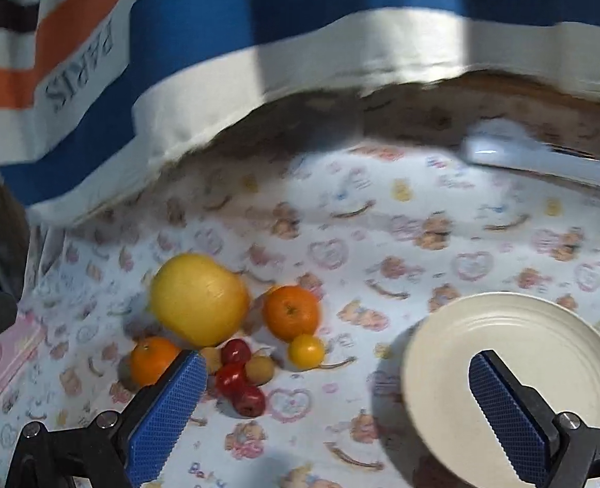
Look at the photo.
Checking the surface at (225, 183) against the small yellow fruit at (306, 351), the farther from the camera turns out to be the surface at (225, 183).
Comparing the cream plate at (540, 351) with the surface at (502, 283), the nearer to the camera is the cream plate at (540, 351).
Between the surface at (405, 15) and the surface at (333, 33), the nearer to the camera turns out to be the surface at (405, 15).
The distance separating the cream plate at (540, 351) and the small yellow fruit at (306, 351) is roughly 8.0 inches.
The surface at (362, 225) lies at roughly 10.5 inches from the camera.
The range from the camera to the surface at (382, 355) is 9.7 inches.
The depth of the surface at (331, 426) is 7.8 inches.
